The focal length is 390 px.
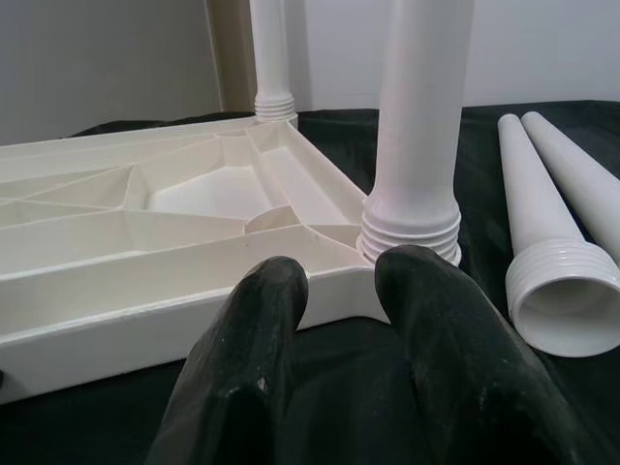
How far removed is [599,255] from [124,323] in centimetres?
21.2

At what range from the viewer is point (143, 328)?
17.3 centimetres

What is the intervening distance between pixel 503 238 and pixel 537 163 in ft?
0.282

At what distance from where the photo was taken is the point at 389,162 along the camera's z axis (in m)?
0.183

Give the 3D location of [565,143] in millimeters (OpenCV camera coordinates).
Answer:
(217, -70, 331)

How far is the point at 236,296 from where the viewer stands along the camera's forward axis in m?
0.073

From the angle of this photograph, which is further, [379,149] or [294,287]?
[379,149]

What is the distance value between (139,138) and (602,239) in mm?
396

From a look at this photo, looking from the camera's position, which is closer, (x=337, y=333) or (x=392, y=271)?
(x=392, y=271)

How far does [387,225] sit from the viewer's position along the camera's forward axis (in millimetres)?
189

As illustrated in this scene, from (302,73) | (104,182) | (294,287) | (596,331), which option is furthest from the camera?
(302,73)

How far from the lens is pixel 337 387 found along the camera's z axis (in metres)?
0.165

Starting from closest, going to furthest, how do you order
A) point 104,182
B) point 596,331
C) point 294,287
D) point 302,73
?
1. point 294,287
2. point 596,331
3. point 104,182
4. point 302,73

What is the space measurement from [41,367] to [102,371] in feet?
0.079

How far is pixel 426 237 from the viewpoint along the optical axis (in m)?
0.184

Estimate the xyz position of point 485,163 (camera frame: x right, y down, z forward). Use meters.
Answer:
(0.165, -0.059, 0.368)

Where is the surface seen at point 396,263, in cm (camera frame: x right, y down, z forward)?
(2.0, 0.8, 8.9)

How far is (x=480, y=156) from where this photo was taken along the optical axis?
383mm

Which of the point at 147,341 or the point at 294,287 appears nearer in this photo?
the point at 294,287

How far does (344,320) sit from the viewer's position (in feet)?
0.657

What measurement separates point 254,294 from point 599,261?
16.6 cm

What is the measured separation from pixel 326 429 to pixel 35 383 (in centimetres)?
13.0

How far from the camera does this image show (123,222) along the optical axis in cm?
25.7
